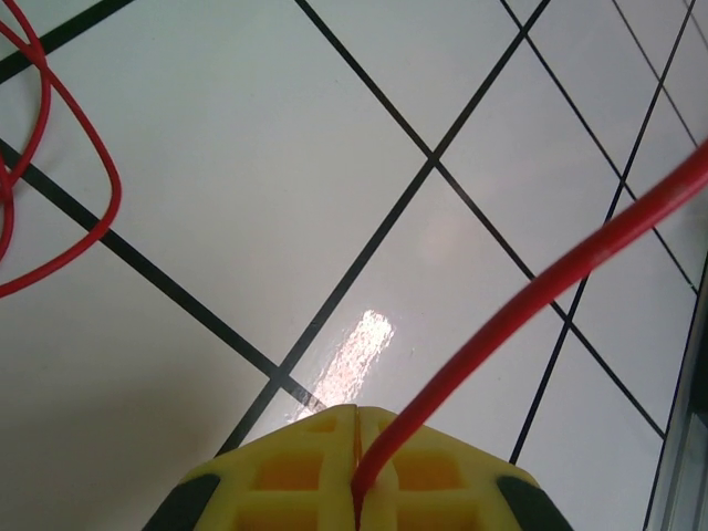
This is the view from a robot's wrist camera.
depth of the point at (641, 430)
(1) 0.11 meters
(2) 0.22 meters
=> (2) 0.22 meters
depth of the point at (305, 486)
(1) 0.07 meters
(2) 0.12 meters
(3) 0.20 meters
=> (1) 0.07 meters
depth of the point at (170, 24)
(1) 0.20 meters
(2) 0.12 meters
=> (2) 0.12 meters
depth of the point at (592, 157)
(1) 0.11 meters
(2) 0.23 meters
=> (2) 0.23 meters
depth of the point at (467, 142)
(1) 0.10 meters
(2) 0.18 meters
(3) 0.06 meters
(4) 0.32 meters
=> (2) 0.18 meters
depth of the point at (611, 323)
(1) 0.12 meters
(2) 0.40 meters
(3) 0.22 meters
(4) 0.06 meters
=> (3) 0.22 meters
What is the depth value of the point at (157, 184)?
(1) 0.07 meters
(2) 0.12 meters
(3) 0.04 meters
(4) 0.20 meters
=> (2) 0.12 meters
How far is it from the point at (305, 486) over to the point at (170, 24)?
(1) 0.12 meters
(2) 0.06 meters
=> (1) 0.12 meters
